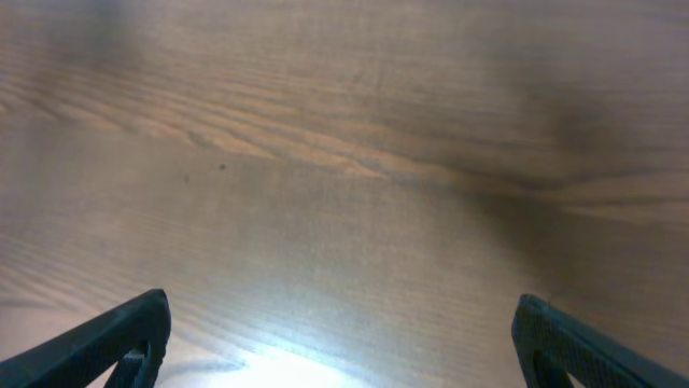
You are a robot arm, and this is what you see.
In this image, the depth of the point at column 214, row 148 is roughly 34.3 cm.
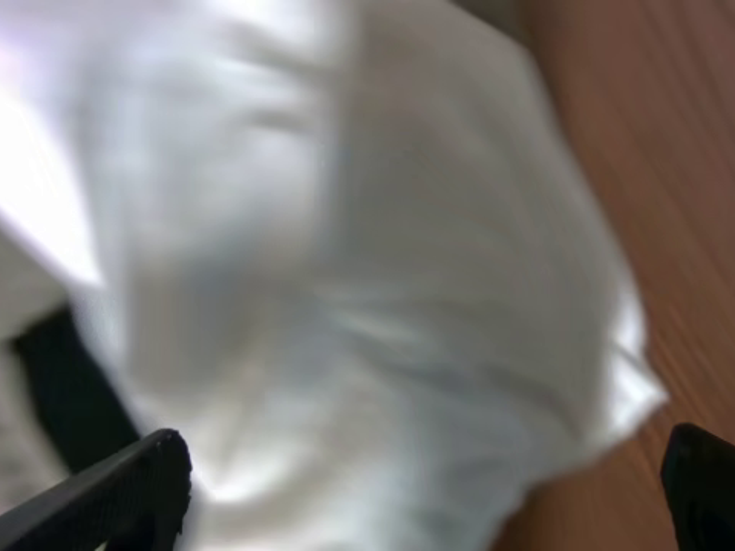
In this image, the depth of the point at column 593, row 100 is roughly 30.5 cm.
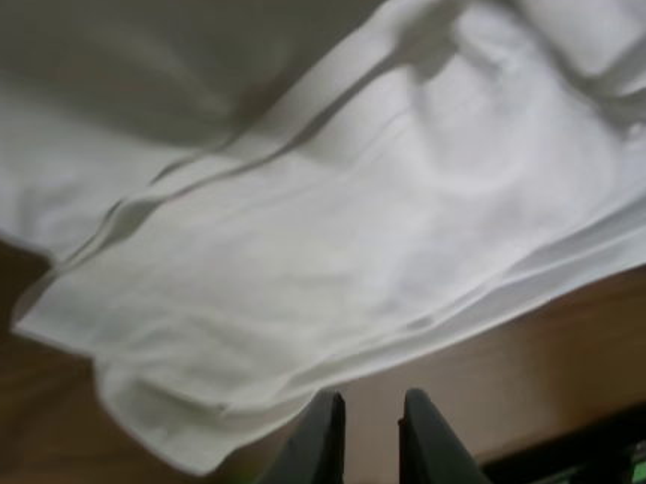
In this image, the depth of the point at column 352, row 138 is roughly 15.6 cm.
